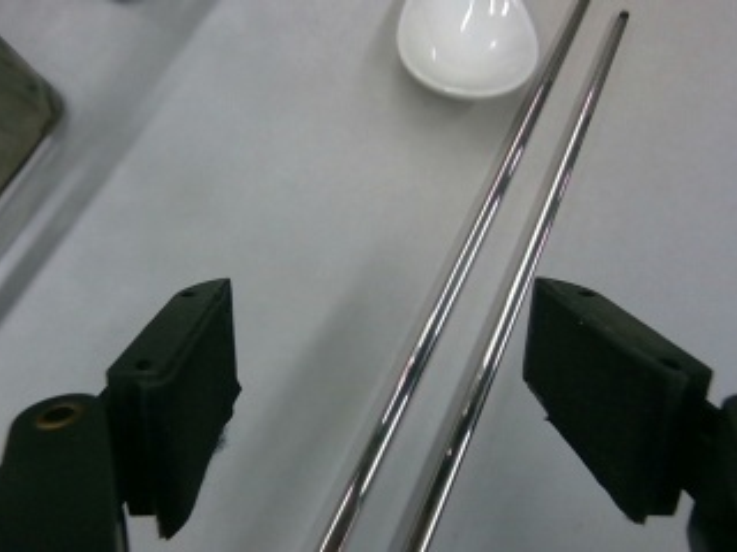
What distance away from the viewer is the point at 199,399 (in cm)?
7.5

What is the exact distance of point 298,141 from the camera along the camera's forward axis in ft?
0.534

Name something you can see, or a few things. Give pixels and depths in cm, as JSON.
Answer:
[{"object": "white ceramic spoon", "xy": [470, 44], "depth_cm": 16.7}]

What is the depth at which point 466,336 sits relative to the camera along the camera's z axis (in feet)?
0.508

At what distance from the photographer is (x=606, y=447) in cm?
8.0

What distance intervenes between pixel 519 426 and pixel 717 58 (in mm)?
139

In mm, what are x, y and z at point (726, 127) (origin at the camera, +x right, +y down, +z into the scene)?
(116, -48, 168)

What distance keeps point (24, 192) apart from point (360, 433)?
0.133 meters

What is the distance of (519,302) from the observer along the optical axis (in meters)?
0.157

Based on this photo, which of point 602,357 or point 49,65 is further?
point 49,65

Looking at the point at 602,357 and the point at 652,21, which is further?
the point at 652,21

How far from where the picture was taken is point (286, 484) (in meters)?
0.146

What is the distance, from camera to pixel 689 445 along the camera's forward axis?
0.069 m

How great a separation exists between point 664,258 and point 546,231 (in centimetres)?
3.8

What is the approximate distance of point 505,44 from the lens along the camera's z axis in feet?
0.544

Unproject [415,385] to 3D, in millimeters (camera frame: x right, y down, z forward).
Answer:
(14, 33, 152)

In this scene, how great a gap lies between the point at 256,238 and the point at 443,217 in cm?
6.0

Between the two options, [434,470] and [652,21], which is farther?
[652,21]
